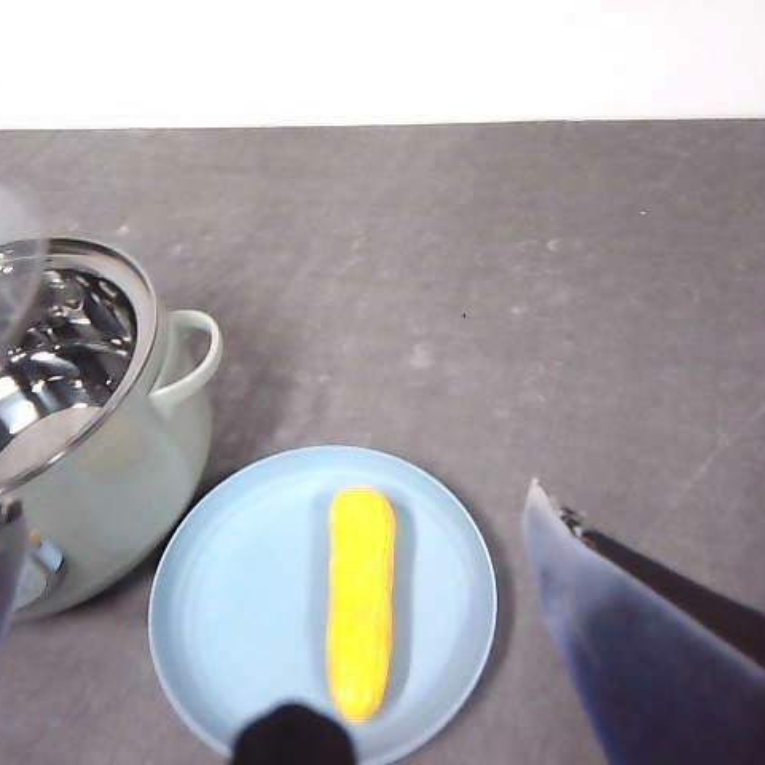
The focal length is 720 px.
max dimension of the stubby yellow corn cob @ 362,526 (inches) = 5
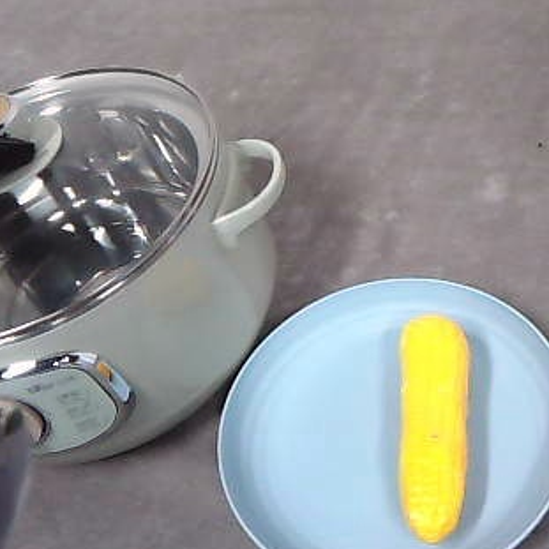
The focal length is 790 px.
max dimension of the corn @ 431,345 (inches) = 5
